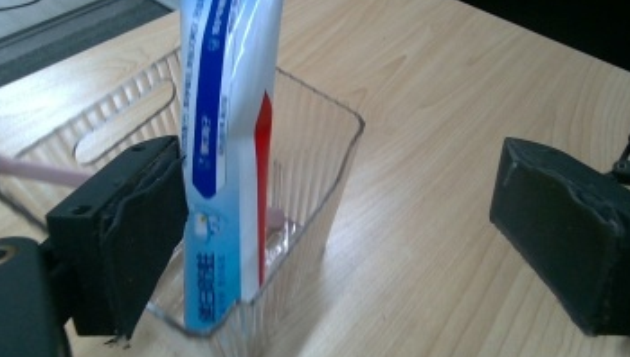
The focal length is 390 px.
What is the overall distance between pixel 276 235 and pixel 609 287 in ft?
0.647

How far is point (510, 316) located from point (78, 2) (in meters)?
1.744

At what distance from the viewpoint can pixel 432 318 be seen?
22.7cm

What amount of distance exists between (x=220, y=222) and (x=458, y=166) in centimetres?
20.4

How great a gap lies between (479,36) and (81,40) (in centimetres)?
136.7

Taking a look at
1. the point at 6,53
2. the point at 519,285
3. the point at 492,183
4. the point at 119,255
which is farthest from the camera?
the point at 6,53

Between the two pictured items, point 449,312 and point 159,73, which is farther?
point 449,312

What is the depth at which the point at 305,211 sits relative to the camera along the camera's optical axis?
0.797 ft

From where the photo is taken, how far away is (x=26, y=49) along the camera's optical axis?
4.139 ft

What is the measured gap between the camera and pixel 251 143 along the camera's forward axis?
16.8cm

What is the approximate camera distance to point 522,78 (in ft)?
1.239

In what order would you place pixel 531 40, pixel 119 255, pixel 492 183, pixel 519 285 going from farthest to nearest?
1. pixel 531 40
2. pixel 492 183
3. pixel 519 285
4. pixel 119 255

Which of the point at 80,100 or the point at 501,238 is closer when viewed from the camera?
the point at 501,238

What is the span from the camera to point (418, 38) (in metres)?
0.404

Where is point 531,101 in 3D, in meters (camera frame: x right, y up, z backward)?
(0.200, 0.070, -0.355)

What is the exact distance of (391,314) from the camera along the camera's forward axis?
22.6 centimetres

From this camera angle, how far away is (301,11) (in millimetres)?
418

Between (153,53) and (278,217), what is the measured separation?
21.5cm

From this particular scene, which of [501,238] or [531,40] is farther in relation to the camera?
[531,40]

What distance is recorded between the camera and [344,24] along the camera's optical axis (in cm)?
41.0

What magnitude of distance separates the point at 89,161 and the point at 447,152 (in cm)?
24.7

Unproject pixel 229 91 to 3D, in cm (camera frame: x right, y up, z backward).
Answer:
(-3.4, 3.5, -15.6)

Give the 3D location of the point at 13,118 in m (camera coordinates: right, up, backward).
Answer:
(-0.229, 0.046, -0.293)
